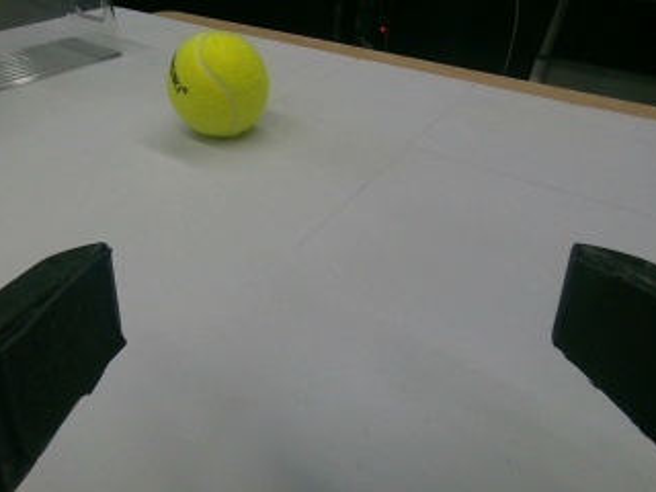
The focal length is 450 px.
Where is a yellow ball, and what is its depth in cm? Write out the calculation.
Position in the image: (216, 76)
Endpoints: (217, 31), (217, 136)
Apparent size = 136 - 31 = 105 px
Actual size ≈ 6.2 cm
Distance = focal length * actual size / apparent size = 450 * 6.2 / 105 = 26.6 cm
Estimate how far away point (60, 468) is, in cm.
13.4
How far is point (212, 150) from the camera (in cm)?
29.2
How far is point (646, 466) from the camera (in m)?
0.138
